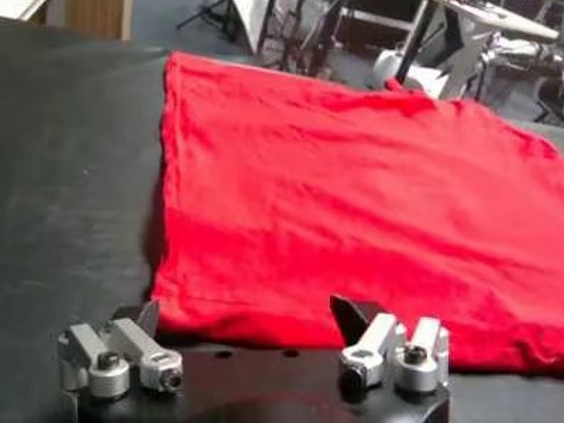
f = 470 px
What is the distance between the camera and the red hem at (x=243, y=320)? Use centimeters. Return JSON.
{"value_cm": 25.7}
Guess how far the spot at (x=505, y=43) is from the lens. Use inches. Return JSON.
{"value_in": 83.4}
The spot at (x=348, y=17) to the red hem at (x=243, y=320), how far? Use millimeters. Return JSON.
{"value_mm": 4087}
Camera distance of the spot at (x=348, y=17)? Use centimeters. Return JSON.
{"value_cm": 393.3}
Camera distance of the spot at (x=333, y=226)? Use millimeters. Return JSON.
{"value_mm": 361}
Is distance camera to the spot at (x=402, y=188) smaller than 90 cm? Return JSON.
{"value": true}
